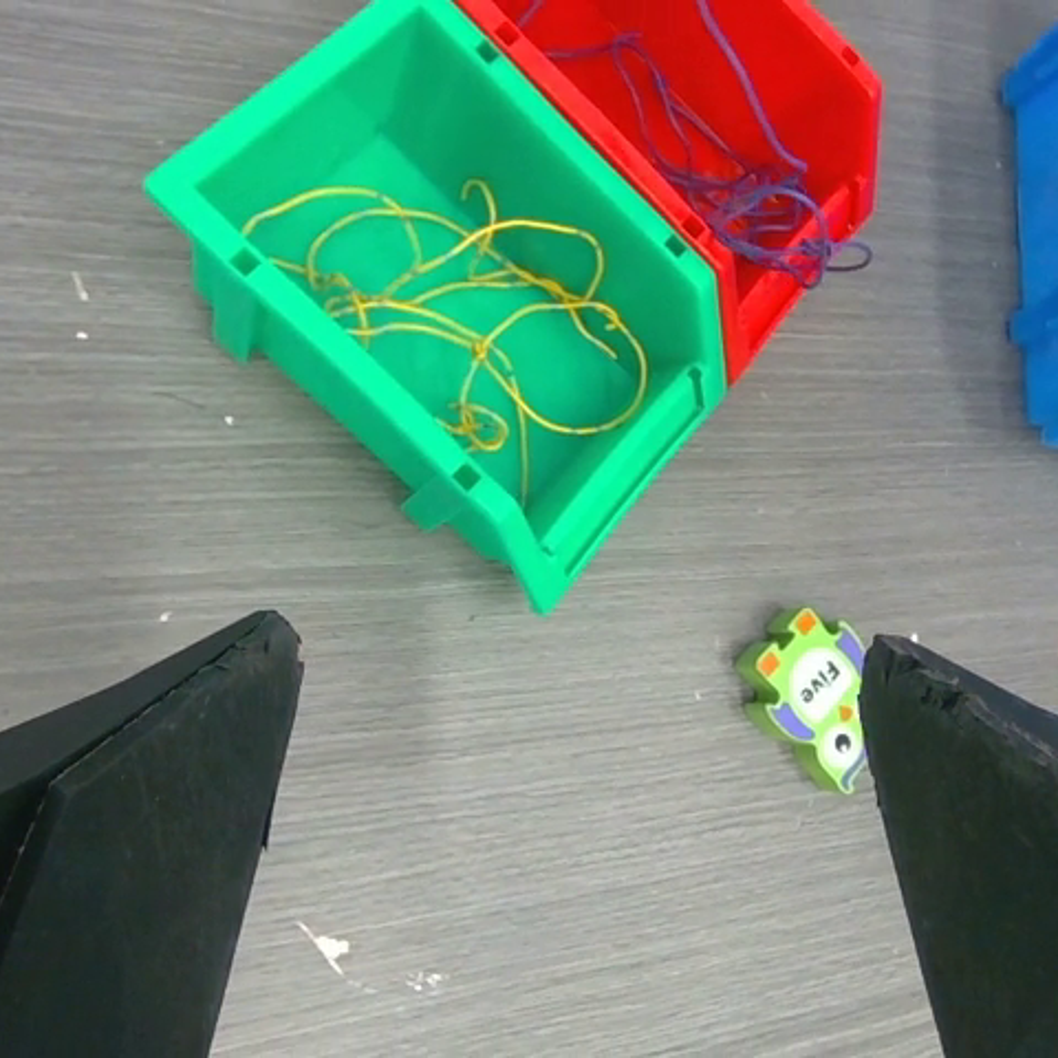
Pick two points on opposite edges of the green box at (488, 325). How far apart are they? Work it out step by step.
True size: about 18.1 cm
Opposite edges: (257, 94), (646, 483)
Apparent size = sqrt((646 - 257)^2 + (483 - 94)^2) = 550 px
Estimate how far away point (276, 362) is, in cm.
33.7
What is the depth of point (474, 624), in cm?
36.2
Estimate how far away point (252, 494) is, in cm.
34.0
